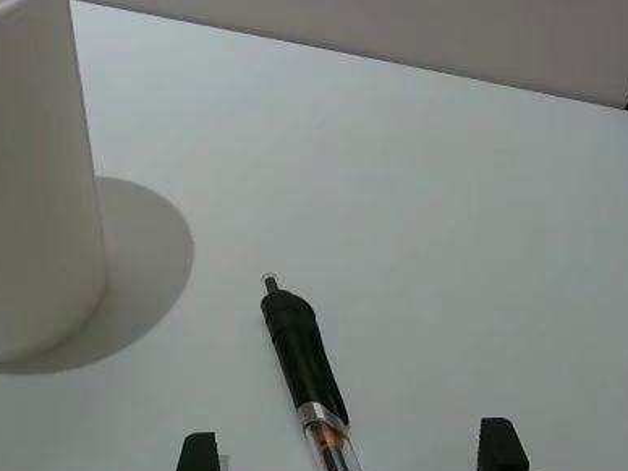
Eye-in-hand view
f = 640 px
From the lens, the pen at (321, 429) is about 191 mm away.
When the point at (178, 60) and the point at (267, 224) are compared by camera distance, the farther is the point at (178, 60).
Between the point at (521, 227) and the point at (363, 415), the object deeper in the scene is the point at (521, 227).
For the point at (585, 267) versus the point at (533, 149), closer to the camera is the point at (585, 267).
